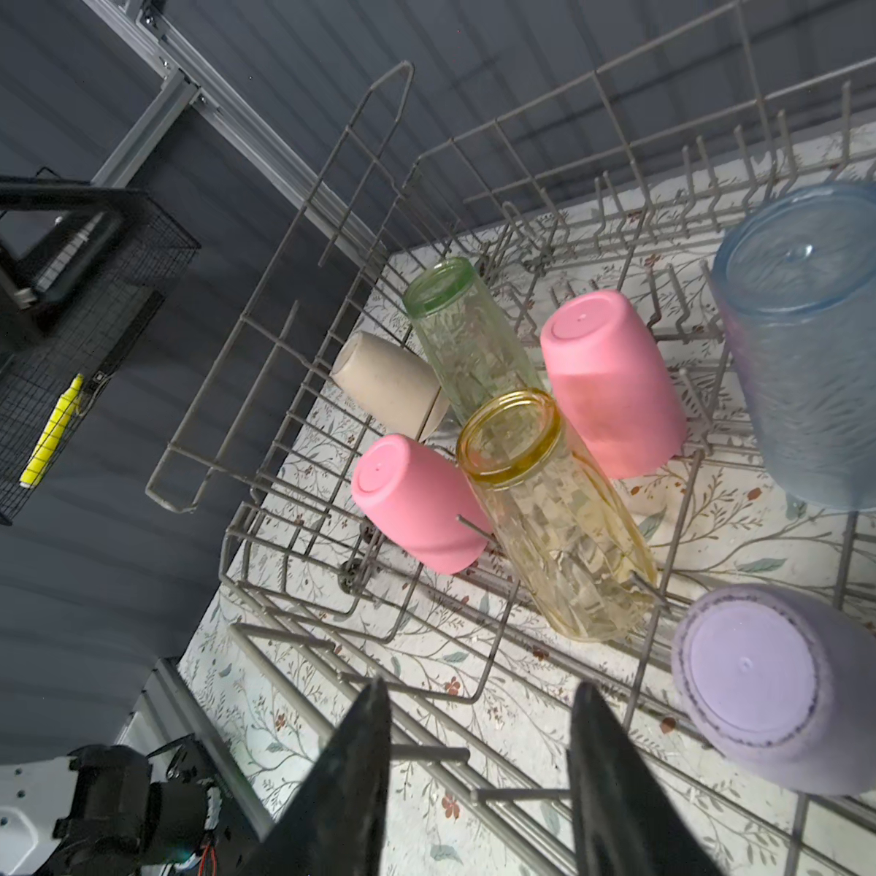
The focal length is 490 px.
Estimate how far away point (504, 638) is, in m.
0.41
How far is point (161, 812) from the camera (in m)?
0.47
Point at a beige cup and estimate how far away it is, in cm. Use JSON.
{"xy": [380, 372], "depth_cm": 46.9}
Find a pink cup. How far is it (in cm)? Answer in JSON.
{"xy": [414, 494], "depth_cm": 35.6}
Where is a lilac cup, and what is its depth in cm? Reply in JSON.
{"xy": [793, 691], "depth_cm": 15.8}
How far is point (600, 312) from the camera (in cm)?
30.3
